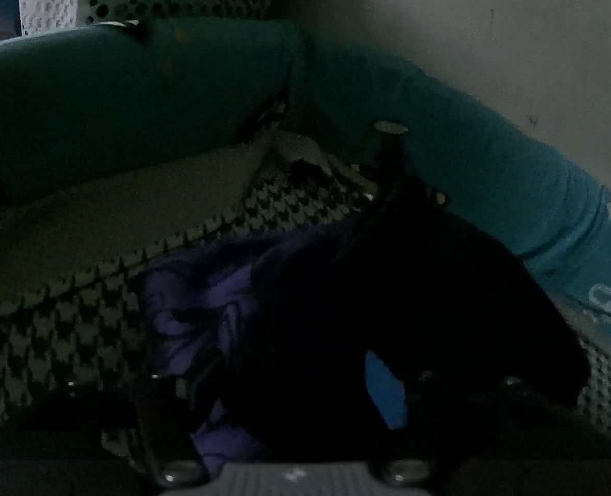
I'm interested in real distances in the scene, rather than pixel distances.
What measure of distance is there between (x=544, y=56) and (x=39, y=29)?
68.8 centimetres

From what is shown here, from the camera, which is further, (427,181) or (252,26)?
(427,181)

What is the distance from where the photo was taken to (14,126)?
0.663 ft

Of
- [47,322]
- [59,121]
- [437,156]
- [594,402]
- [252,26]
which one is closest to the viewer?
[47,322]

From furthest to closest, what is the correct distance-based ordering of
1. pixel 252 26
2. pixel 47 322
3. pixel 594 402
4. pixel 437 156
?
pixel 437 156 → pixel 252 26 → pixel 594 402 → pixel 47 322

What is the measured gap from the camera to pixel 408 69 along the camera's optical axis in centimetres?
47.9

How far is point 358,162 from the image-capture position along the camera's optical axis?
51.8cm

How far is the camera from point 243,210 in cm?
38.1

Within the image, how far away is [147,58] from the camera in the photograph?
0.291 m

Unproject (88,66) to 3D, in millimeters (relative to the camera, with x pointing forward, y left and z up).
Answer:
(241, 170, 146)

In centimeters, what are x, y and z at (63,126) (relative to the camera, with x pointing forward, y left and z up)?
(24.4, 18.9, 9.8)

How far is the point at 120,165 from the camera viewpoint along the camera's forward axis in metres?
0.321

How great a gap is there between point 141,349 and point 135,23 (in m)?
0.282

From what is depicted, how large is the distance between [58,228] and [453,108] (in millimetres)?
476

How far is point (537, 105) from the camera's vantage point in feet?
1.531

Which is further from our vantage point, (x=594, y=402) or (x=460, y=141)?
(x=460, y=141)

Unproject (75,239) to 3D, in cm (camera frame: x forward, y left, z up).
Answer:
(26.4, 18.2, 0.8)

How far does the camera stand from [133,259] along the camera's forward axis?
0.281 metres

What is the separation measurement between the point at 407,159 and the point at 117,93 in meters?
0.369

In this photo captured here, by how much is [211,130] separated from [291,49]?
18.0 cm

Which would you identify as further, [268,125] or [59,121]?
[268,125]

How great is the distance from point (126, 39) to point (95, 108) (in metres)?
0.068

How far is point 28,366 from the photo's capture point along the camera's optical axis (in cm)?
18.4
